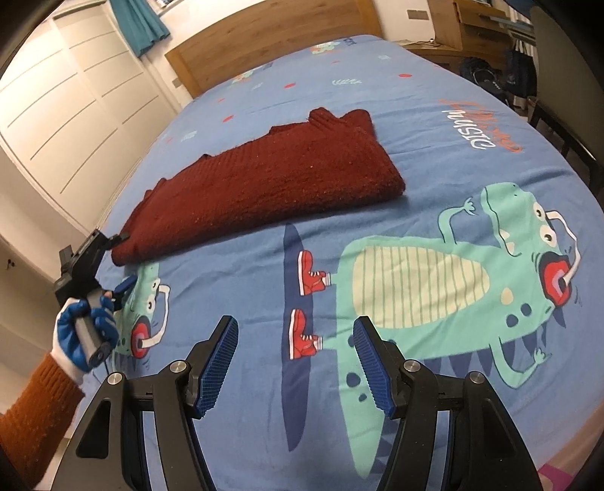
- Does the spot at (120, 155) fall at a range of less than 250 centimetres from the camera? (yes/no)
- Yes
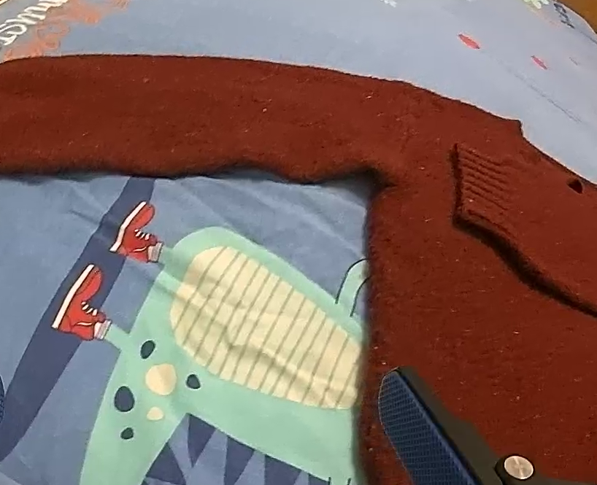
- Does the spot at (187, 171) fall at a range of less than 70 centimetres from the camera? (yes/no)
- Yes
